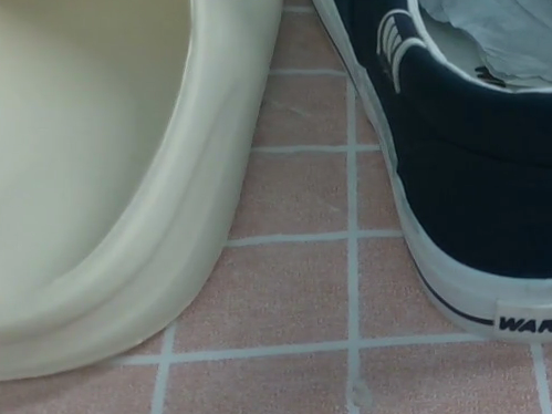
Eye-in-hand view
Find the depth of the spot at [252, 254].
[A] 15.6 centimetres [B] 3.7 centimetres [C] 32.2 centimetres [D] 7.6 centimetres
C

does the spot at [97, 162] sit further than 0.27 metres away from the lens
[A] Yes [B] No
A

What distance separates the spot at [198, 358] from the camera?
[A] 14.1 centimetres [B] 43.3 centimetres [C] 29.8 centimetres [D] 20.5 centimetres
C

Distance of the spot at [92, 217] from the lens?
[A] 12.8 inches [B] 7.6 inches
A

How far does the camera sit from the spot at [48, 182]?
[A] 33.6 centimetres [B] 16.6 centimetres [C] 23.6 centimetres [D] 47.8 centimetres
A

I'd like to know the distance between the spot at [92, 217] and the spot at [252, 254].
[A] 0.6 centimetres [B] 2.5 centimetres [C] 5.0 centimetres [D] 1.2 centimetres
C

